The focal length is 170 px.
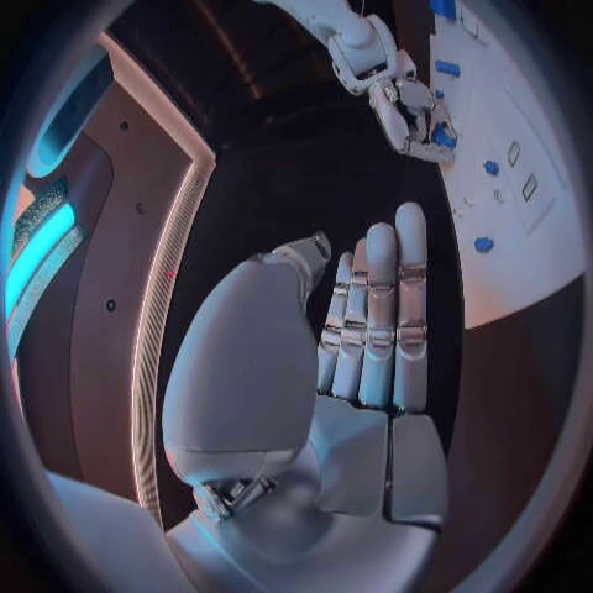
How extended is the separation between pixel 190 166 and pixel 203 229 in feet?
2.525

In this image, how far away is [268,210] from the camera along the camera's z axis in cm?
89.8

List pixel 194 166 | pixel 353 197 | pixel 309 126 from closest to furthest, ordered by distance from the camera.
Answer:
pixel 353 197
pixel 309 126
pixel 194 166

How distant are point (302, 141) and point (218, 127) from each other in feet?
3.553

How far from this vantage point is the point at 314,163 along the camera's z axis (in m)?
0.844

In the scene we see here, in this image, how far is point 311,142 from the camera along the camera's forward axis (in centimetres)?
89.6

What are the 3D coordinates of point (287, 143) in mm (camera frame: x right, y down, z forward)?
(-83, -864, 993)

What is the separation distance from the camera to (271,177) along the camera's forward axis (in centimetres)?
96.5

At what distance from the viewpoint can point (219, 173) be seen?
131.0 centimetres

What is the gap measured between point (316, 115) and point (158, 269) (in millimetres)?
1533

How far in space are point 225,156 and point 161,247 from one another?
3.131 ft

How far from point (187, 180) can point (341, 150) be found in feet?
4.703

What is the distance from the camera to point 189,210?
1.261 meters

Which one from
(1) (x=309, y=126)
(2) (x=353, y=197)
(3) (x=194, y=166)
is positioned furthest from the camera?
(3) (x=194, y=166)

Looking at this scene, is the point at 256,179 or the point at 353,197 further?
the point at 256,179

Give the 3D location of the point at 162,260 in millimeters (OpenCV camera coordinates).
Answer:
(-1099, -236, 1069)

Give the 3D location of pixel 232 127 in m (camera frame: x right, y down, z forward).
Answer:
(-0.656, -1.344, 1.261)

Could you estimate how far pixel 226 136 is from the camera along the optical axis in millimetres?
1335

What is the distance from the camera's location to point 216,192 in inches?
48.08

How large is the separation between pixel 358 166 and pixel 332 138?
0.288m

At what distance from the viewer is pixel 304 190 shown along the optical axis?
824 mm

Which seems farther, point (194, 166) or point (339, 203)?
point (194, 166)
